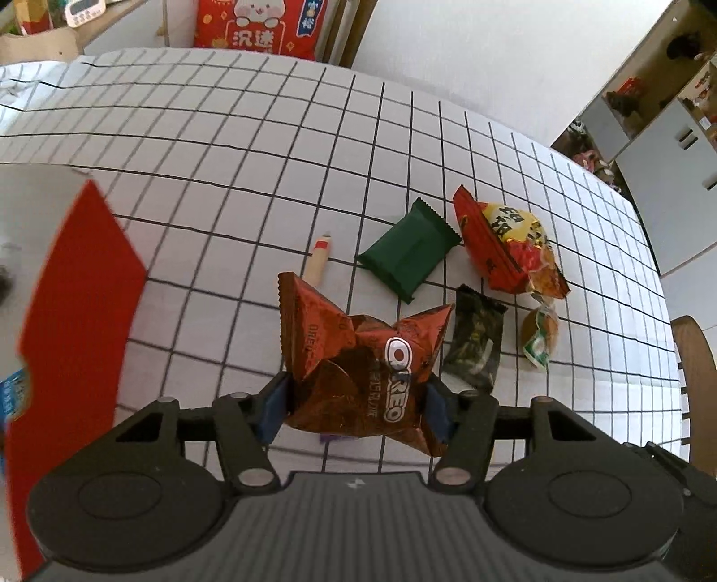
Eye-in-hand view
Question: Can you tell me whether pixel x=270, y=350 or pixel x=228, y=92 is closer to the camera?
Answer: pixel x=270, y=350

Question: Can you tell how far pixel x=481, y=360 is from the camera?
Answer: Roughly 21.9 centimeters from the viewpoint.

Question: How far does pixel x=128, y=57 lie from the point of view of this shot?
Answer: Roughly 28.9 centimeters.

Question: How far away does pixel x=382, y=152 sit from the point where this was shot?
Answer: It's 30.7 centimeters away.

